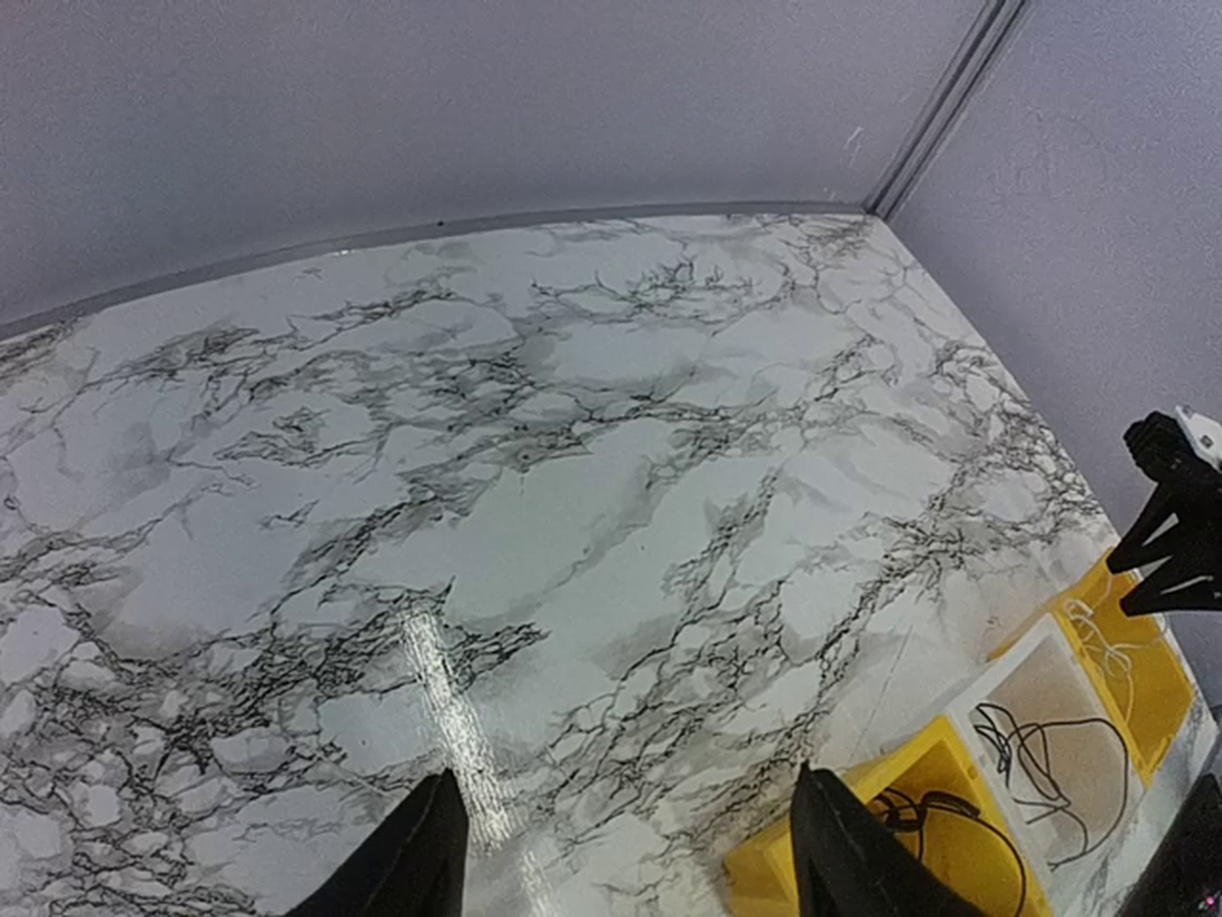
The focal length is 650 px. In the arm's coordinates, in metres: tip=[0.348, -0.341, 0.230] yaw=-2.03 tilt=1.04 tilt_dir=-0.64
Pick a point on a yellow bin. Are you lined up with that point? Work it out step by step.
Yellow bin: at (969, 860)
Spot straight below the gripper: (500, 830)
Error right in the picture ≈ 0.227 m
Error up in the picture ≈ -0.034 m
Picture right, in the arm's axes = (cos(yaw), sin(yaw)) = (cos(-2.03), sin(-2.03)) = (-0.443, -0.896)
Picture up, in the arm's axes = (-sin(yaw), cos(yaw)) = (0.896, -0.443)
Move = error right · picture right + error up · picture up = 0.227 · (-0.443, -0.896) + (-0.034) · (0.896, -0.443) = (-0.131, -0.188) m
New position = tip + move = (0.348, -0.341) + (-0.131, -0.188) = (0.217, -0.529) m
Distance to move = √((-0.131)² + (-0.188)²) = 0.229 m
Lined up (within 0.02 m)? 0.229 ≥ 0.02, so no
